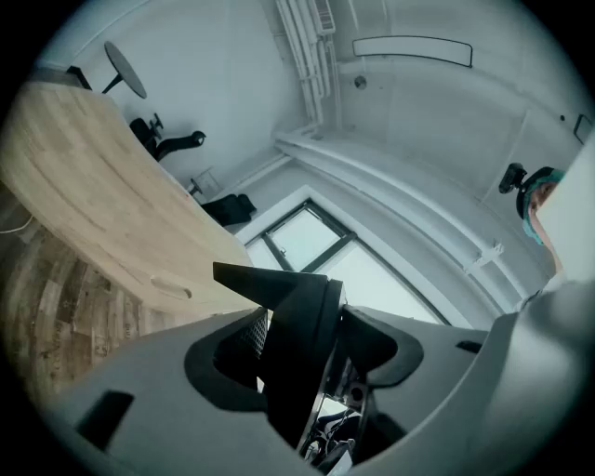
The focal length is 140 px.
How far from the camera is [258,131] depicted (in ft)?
6.665

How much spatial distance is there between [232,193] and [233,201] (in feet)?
1.012

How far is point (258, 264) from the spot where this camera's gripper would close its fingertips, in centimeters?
187.7

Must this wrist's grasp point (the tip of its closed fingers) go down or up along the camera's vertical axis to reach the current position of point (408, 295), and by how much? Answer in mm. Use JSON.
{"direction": "down", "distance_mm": 549}

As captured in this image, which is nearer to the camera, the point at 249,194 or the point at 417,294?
the point at 417,294

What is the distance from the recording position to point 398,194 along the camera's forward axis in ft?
3.650

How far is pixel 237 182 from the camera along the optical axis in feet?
6.850

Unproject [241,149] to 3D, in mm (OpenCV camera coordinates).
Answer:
(-1037, -1527, 2064)

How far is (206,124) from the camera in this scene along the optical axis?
1489 millimetres

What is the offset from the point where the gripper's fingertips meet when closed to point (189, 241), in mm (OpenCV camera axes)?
(-458, -42, 365)

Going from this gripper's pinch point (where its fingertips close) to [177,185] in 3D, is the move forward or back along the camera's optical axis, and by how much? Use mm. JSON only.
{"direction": "forward", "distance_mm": 519}

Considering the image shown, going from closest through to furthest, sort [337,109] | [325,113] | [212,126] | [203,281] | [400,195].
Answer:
1. [203,281]
2. [400,195]
3. [212,126]
4. [337,109]
5. [325,113]

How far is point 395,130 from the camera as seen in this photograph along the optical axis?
157.7 centimetres

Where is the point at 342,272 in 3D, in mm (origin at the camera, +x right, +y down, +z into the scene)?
(469, 400, 1566)

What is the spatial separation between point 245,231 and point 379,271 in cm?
177.7

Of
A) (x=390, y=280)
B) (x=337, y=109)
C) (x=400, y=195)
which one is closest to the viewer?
(x=400, y=195)

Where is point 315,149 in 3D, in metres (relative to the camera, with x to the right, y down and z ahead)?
(0.168, -1.102, 1.563)

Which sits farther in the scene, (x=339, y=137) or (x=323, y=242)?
(x=339, y=137)

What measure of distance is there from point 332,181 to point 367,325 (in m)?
2.026

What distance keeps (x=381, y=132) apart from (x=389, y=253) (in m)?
1.982

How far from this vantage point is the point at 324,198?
177.9 cm

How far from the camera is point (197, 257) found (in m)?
0.462

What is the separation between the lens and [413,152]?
1.580 metres

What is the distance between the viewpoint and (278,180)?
223.7 cm

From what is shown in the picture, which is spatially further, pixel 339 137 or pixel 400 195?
pixel 339 137

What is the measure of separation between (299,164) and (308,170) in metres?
0.246

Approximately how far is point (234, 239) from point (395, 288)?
1.666m
